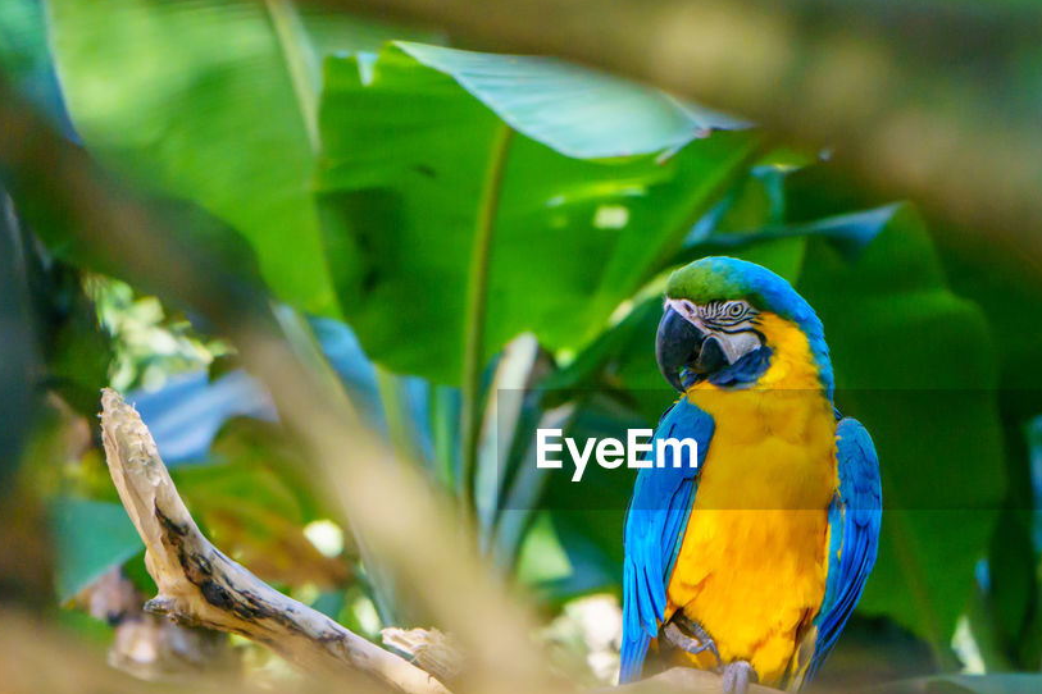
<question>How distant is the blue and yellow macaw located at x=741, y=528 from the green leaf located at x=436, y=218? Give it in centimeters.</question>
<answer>Approximately 97.2 centimeters.</answer>
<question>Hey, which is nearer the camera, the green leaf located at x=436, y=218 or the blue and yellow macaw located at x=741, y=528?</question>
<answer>The blue and yellow macaw.</answer>
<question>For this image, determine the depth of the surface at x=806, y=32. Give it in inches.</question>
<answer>Approximately 25.4 inches.</answer>
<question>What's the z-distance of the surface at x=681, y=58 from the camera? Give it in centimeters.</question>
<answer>Approximately 64.9 centimeters.</answer>
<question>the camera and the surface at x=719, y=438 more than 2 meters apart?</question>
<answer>No.</answer>
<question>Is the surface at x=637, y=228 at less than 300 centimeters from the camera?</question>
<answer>Yes.</answer>
